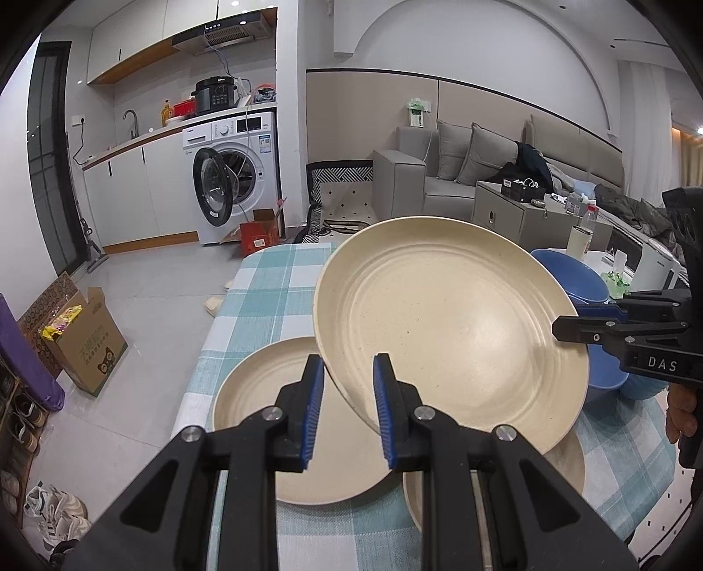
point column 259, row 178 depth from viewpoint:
147.8 cm
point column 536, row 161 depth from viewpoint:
135.6 cm
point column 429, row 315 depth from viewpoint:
18.1 cm
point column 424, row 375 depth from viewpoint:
15.4 cm
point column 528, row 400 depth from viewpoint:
13.5 cm
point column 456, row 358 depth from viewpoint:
16.4 cm
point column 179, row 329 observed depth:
101.0 cm
